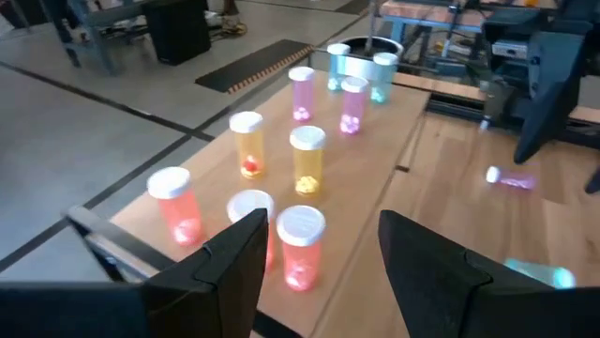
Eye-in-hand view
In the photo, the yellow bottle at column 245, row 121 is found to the left of the gripper.
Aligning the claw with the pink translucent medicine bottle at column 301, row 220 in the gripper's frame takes 1 cm left and 3 cm down.
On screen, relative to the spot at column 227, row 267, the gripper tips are higher.
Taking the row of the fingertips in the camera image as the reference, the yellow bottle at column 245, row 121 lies above it.
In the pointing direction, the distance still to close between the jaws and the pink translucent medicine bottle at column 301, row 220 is 6 cm.
